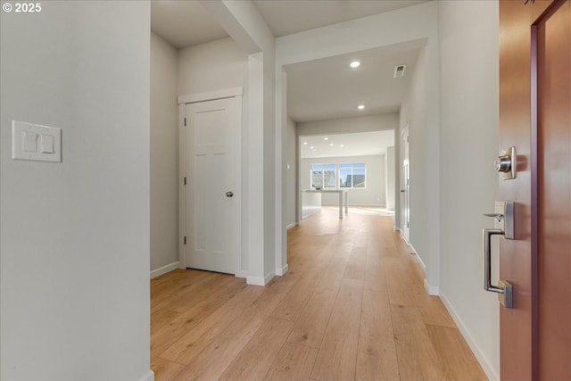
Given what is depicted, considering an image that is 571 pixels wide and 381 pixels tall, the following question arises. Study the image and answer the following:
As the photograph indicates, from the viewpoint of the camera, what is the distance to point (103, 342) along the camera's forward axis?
975 mm

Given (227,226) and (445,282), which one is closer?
(445,282)

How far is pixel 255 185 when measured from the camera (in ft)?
8.14

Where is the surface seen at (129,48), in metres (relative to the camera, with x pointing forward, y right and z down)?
(1.09, -0.73, -0.67)

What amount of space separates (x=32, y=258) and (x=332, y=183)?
13.3 m

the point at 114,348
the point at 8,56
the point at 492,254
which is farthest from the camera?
the point at 492,254

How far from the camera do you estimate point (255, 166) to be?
2479 mm

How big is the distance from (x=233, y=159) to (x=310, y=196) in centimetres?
725

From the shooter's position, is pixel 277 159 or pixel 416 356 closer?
pixel 416 356

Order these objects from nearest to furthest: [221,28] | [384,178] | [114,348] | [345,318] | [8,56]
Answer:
[8,56] < [114,348] < [345,318] < [221,28] < [384,178]

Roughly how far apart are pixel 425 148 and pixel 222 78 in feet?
8.05

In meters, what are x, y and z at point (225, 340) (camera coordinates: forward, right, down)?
(1.55, -0.40, 1.00)

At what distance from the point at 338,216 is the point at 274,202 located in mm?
6002

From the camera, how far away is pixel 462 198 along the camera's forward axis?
162cm

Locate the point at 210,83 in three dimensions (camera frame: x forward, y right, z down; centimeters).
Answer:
(288, -93, -132)

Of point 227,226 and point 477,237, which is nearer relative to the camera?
point 477,237

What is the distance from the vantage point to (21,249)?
0.75m

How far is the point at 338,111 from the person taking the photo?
5.59 m

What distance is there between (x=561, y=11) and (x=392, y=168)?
10804mm

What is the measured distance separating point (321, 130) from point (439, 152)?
4.40 m

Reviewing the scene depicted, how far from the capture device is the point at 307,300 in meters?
2.12

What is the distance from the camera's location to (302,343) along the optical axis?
4.98ft

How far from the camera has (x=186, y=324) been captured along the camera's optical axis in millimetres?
1749
